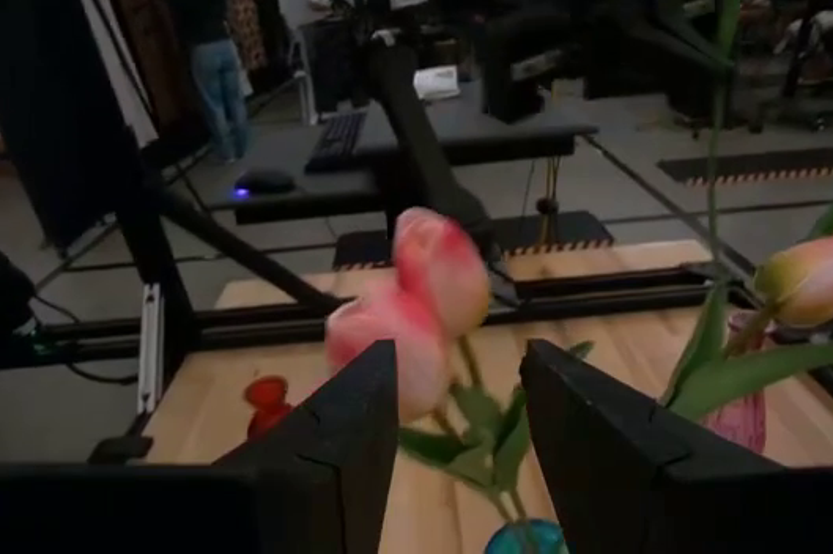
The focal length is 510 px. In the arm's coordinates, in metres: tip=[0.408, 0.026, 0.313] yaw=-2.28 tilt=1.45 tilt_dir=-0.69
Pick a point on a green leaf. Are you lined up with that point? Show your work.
Green leaf: at (739, 375)
Where the gripper would land, going straight down: below the picture
Error right in the picture ≈ 0.116 m
Error up in the picture ≈ 0.084 m
Picture right, in the arm's axes = (cos(yaw), sin(yaw)) = (cos(-2.28), sin(-2.28)) = (-0.651, -0.759)
Picture up, in the arm's axes = (-sin(yaw), cos(yaw)) = (0.759, -0.651)
Move = error right × picture right + error up × picture up = 0.116 × (-0.651, -0.759) + 0.084 × (0.759, -0.651) = (-0.012, -0.143) m
Target = tip + move = (0.408, 0.026) + (-0.012, -0.143) = (0.396, -0.117) m
Distance to move = √((-0.012)² + (-0.143)²) = 0.144 m
Lined up (within 0.02 m)? 0.144 ≥ 0.02, so no
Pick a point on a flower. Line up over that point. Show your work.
Flower: at (816, 276)
Where the gripper would land, going straight down: below the picture
Error right in the picture ≈ 0.141 m
Error up in the picture ≈ 0.087 m
Picture right, in the arm's axes = (cos(yaw), sin(yaw)) = (cos(-2.28), sin(-2.28)) = (-0.651, -0.759)
Picture up, in the arm's axes = (-sin(yaw), cos(yaw)) = (0.759, -0.651)
Move = error right × picture right + error up × picture up = 0.141 × (-0.651, -0.759) + 0.087 × (0.759, -0.651) = (-0.026, -0.164) m
Target = tip + move = (0.408, 0.026) + (-0.026, -0.164) = (0.382, -0.138) m
Distance to move = √((-0.026)² + (-0.164)²) = 0.166 m
Already lined up (within 0.02 m)? 0.166 ≥ 0.02, so no
